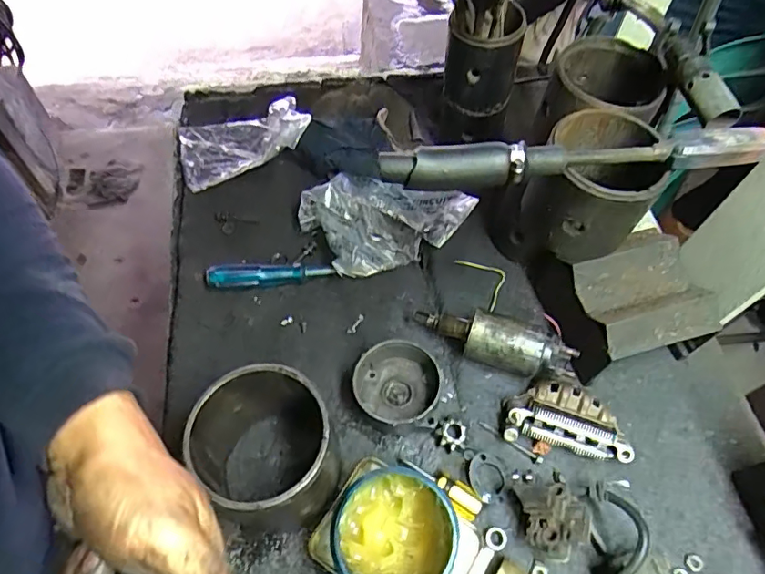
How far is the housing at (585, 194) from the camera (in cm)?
41.0
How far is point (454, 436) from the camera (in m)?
0.480
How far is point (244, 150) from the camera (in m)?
0.630
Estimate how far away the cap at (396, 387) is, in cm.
50.2
